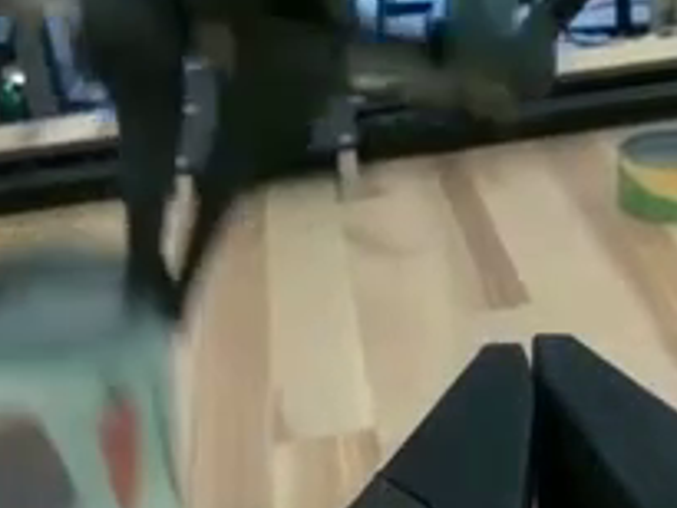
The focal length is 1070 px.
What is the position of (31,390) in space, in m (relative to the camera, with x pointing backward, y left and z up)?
(-0.271, 0.075, -0.033)

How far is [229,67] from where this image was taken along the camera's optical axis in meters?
0.271

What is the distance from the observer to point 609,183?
65.1 cm

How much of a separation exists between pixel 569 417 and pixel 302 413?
396 millimetres

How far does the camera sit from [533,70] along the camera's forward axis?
0.918ft

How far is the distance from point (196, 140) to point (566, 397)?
20.1 cm

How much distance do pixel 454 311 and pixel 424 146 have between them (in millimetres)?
216

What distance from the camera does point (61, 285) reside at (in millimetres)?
295

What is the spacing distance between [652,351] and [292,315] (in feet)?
0.596

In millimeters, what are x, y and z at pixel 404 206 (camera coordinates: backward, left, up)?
(-655, -42, 30)

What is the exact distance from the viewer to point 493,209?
2.085ft

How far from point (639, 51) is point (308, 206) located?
326 mm

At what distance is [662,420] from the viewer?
8.3cm

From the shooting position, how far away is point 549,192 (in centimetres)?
64.6

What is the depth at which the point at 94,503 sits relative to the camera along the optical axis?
288 millimetres

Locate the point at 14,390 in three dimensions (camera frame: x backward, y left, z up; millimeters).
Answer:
(-271, 79, -33)

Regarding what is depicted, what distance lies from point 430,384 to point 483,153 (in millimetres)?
273

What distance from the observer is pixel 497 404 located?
88mm
